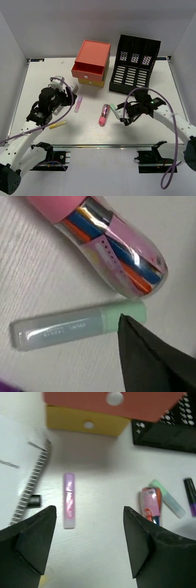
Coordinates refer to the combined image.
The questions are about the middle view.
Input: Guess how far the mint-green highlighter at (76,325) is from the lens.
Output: 26.5 centimeters
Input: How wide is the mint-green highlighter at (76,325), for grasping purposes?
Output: 2.5 centimeters
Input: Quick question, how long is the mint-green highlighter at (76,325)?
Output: 12.0 centimeters
